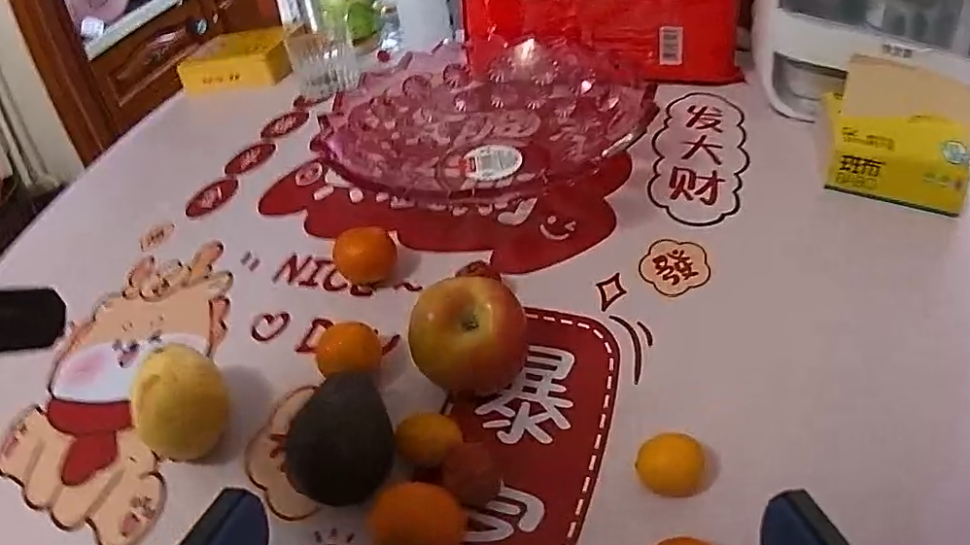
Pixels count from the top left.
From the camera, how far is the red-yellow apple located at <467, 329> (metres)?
Roughly 0.316 metres from the viewpoint.
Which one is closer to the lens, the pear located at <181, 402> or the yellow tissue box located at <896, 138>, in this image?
That would be the pear.
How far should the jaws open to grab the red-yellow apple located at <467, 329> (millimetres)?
Somewhere near 65 millimetres.
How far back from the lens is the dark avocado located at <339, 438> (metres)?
Depth: 0.276 metres.
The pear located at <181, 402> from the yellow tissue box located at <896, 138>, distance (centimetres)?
My estimate is 54.5 centimetres.
